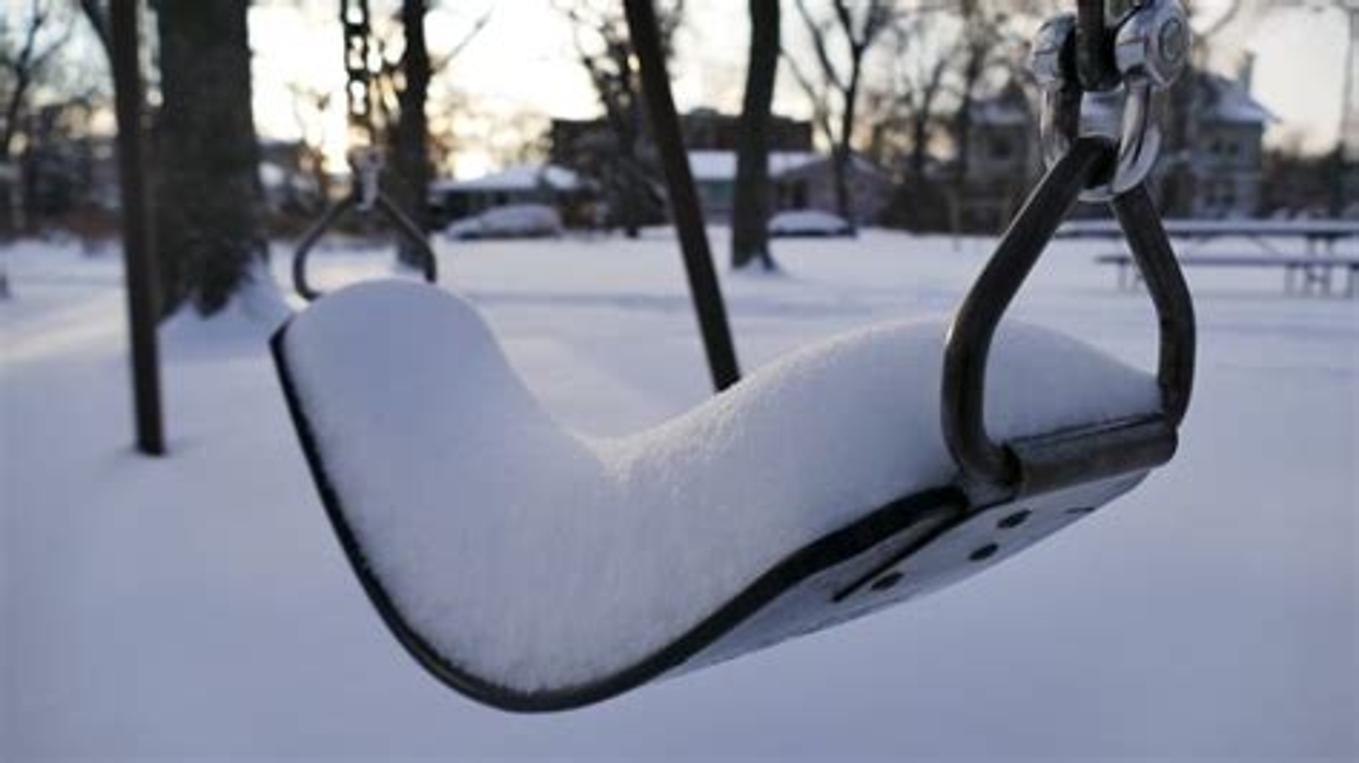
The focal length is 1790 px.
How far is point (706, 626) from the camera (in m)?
0.863
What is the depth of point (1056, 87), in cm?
86.0
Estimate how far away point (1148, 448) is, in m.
0.862
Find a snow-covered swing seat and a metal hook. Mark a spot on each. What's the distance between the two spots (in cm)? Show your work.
Snow-covered swing seat: at (703, 480), depth ≈ 86.8 cm
Metal hook: at (990, 311), depth ≈ 85.4 cm
Gap across the image ≈ 15.9 cm
Depth gap = 86.8 - 85.4 = 1.4 cm
Straight-line distance = √(gap across the image² + depth gap²) = √(15.9² + 1.4²) = 16.0 cm
